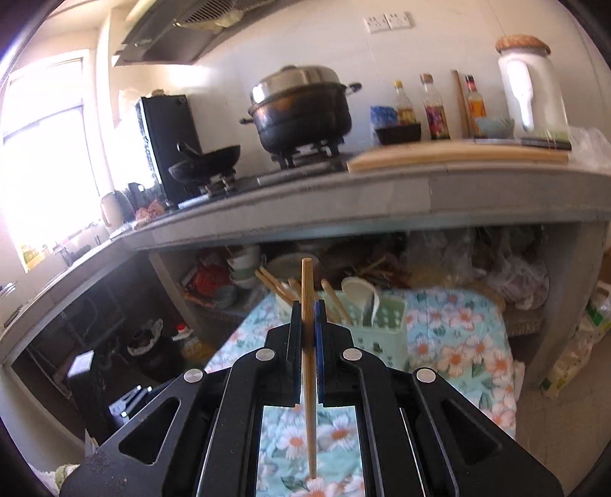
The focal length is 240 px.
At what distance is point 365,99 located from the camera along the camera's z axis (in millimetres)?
735

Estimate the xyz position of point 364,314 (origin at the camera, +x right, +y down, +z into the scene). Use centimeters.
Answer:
(6.8, 8.2, 29.4)

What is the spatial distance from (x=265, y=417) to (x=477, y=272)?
64.3cm

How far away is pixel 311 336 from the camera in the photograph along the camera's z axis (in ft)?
0.345

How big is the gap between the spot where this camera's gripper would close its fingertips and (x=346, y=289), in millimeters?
191

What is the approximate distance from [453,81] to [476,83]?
9.9cm

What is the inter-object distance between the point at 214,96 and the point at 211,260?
0.846 meters

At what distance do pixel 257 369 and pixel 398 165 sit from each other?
0.354 metres

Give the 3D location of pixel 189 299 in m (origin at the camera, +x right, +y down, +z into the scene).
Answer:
(-0.531, 0.205, 0.900)

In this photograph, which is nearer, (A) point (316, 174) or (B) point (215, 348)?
(A) point (316, 174)

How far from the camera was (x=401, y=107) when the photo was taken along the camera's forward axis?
65.1cm

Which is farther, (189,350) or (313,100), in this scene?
(189,350)

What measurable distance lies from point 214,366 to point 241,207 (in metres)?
0.344

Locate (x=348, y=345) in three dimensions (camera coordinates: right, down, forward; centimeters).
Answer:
(1.4, 3.8, 8.8)

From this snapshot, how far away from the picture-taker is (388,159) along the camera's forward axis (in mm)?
346

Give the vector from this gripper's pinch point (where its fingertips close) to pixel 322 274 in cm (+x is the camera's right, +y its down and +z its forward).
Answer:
(2.9, 3.5, 59.6)

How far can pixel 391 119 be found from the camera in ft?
2.251

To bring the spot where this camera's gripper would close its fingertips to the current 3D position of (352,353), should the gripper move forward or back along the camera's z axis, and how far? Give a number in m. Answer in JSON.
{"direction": "back", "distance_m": 0.050}

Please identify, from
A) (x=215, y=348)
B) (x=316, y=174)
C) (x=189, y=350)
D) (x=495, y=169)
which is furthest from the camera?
(x=215, y=348)

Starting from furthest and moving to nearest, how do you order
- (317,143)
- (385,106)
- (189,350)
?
(189,350) → (385,106) → (317,143)

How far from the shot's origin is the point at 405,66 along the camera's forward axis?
60.7 centimetres

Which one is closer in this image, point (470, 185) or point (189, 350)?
point (470, 185)

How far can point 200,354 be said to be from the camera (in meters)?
0.892

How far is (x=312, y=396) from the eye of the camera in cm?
9.7

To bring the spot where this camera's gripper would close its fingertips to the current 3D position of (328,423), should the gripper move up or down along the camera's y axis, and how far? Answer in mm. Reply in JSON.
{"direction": "down", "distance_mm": 212}

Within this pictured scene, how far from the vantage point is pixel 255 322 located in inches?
21.36

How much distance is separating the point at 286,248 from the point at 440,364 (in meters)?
0.808
